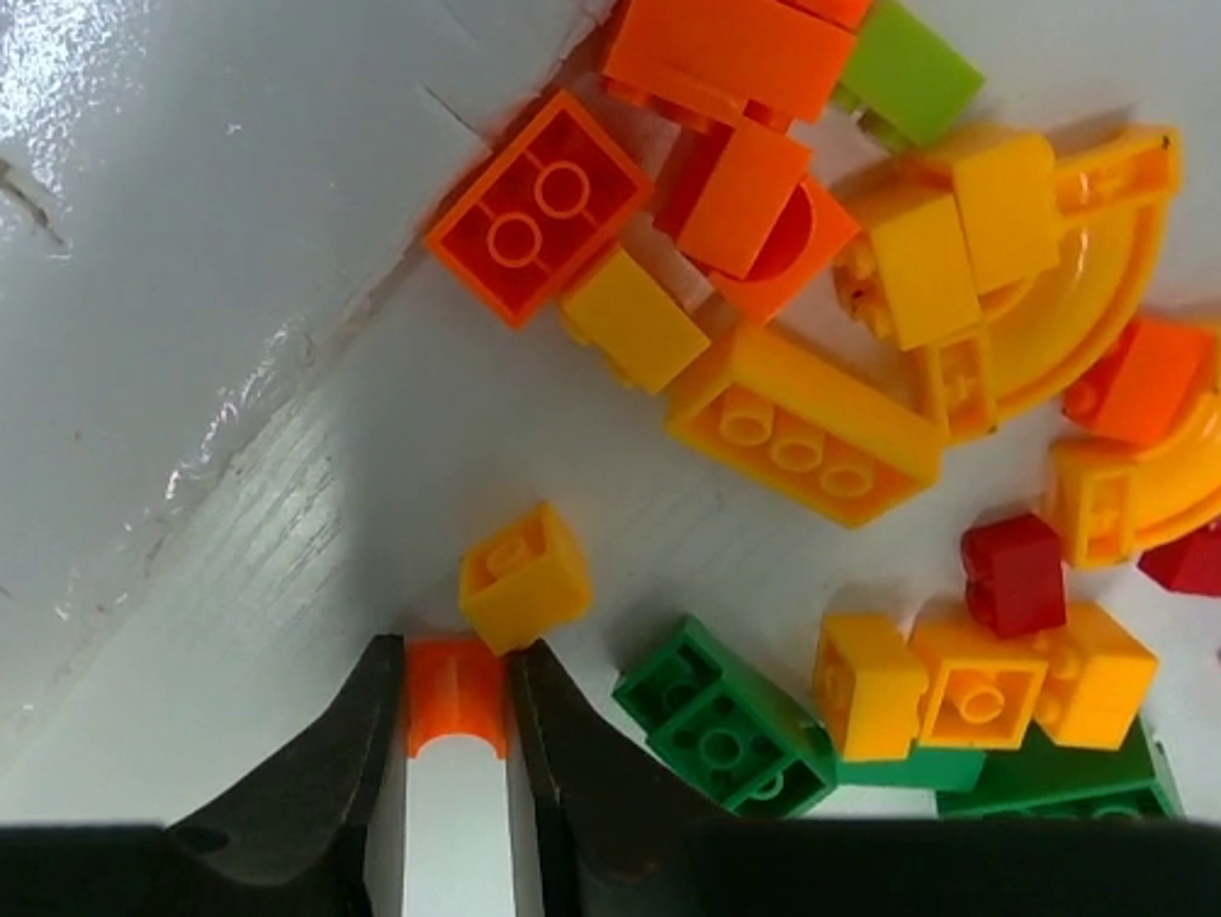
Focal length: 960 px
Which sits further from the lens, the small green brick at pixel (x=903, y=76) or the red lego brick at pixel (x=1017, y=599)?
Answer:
The red lego brick
